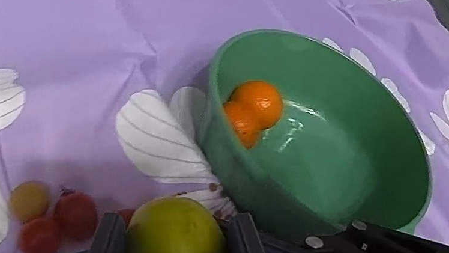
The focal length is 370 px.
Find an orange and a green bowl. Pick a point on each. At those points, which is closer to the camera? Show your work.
Orange: at (258, 95), depth ≈ 31.1 cm
Green bowl: at (345, 155), depth ≈ 34.6 cm
Depths: 31.1 < 34.6
Closer to the camera: orange
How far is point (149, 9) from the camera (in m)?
0.391
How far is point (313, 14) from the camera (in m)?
0.587
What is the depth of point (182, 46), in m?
0.371
